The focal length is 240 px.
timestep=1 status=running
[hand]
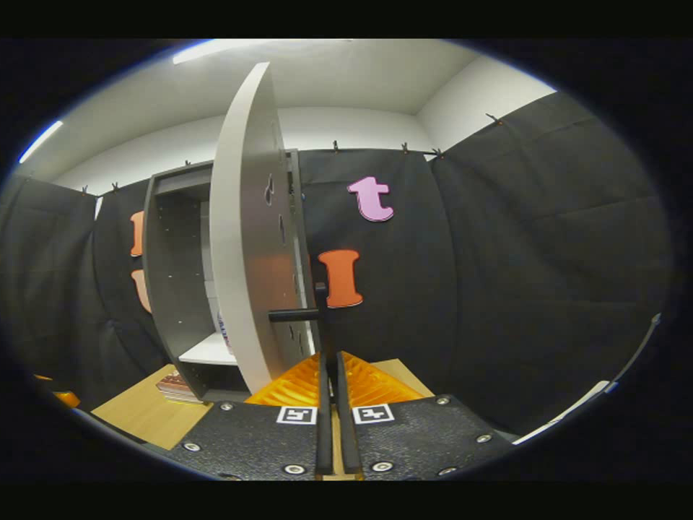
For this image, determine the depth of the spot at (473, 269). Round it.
~108 cm

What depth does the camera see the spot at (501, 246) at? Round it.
~93 cm

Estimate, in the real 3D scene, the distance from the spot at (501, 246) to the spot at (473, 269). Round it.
~22 cm

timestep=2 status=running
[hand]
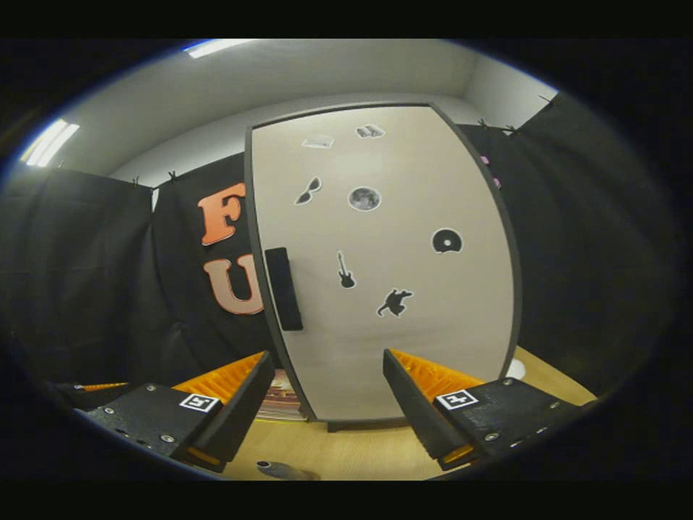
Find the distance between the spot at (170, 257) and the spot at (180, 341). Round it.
~53 cm

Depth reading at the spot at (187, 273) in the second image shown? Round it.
~93 cm

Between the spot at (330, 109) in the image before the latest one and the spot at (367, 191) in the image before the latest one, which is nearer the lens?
the spot at (367, 191) in the image before the latest one

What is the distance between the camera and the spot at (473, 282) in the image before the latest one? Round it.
~107 cm

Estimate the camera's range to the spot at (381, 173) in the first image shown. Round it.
~120 cm

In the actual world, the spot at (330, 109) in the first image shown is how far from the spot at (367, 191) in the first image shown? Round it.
~144 cm

